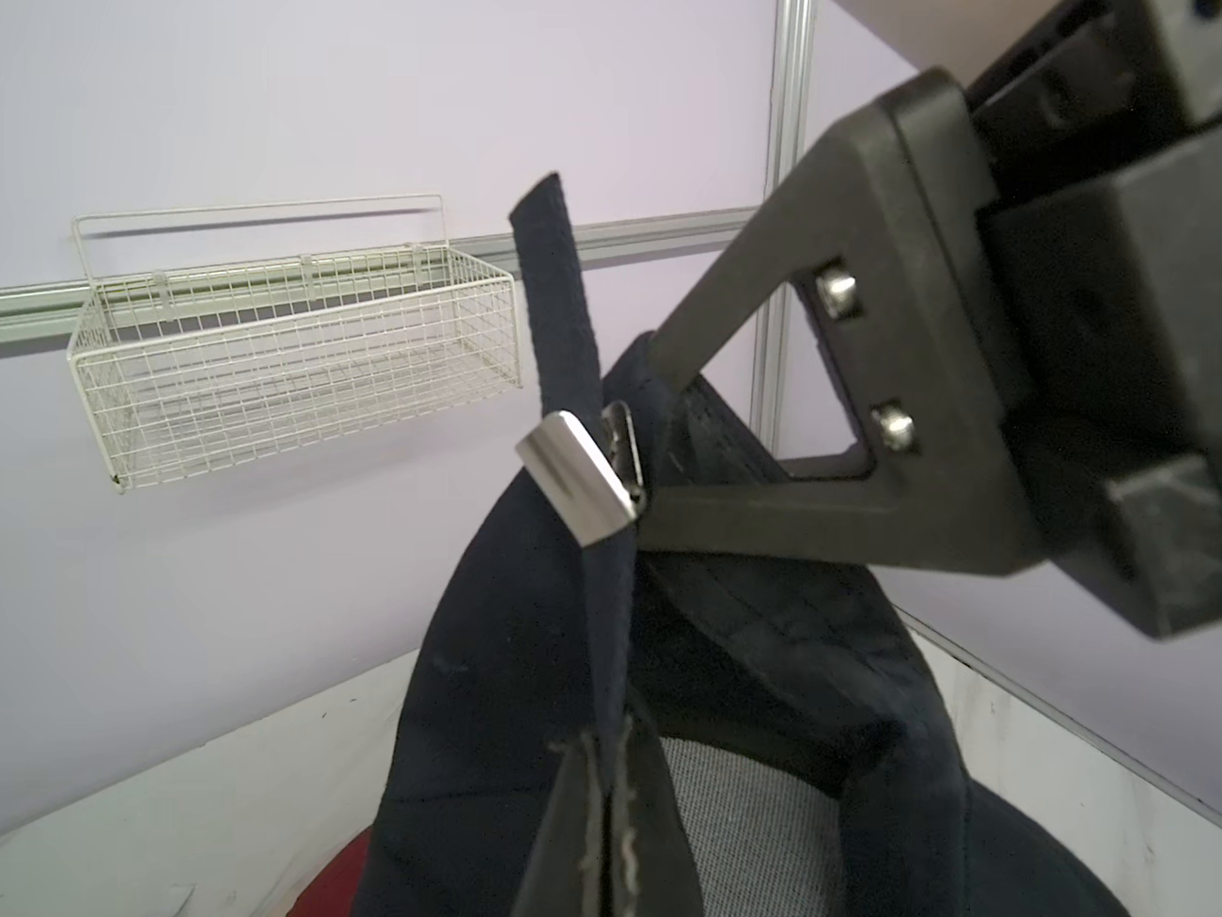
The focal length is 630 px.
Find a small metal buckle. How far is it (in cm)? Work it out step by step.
Pixel: (593, 486)
Endpoints: (562, 411), (624, 528)
Apparent size = √((624 − 562)² + (528 − 411)²) = 132 px
Physical size ≈ 2.2 cm
Depth = focal length × physical size ÷ apparent size = 630 × 2.2 ÷ 132 = 10.5 cm
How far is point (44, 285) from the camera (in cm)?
44.0
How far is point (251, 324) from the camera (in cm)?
50.0
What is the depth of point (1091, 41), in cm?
6.8
